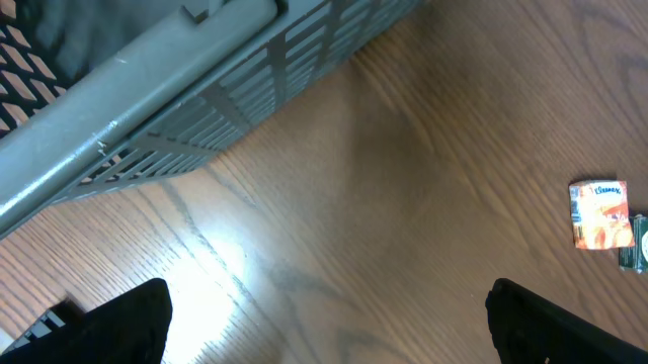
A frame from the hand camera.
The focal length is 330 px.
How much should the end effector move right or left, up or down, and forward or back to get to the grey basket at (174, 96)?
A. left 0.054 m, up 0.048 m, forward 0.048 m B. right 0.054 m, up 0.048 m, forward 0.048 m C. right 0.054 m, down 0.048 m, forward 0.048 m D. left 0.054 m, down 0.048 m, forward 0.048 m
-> A
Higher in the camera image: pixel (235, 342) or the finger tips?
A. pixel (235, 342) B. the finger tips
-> B
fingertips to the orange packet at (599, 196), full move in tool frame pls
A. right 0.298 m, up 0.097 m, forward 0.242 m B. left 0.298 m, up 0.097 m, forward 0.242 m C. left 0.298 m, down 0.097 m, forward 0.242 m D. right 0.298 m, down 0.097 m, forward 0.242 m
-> D
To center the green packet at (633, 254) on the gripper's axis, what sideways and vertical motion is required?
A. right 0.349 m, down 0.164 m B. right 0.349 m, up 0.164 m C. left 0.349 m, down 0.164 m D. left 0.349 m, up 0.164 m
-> A
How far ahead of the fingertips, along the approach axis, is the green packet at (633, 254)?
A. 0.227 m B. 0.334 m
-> A
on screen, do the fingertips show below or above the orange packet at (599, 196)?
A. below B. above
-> A
